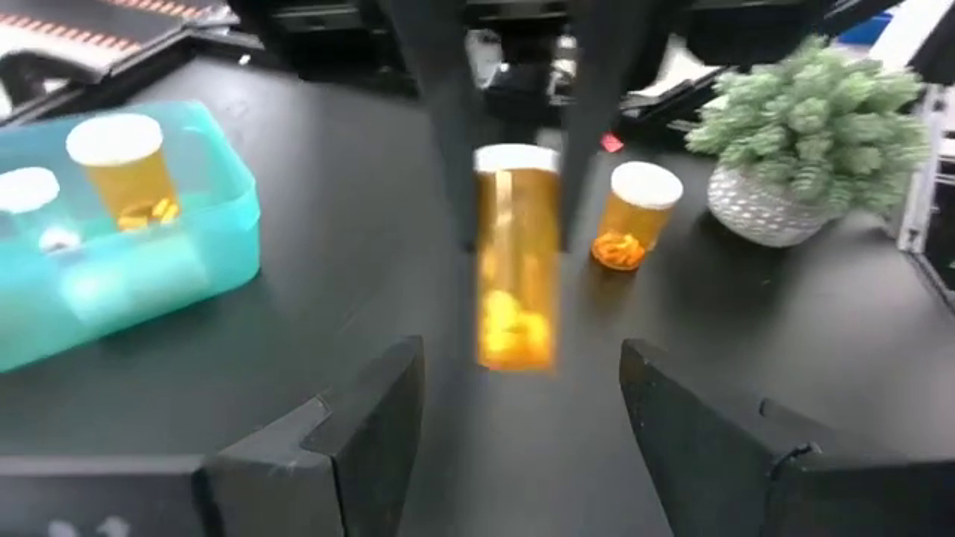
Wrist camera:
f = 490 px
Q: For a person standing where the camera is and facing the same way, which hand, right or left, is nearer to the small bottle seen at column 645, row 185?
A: Right.
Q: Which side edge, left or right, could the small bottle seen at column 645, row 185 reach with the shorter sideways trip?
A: Right.
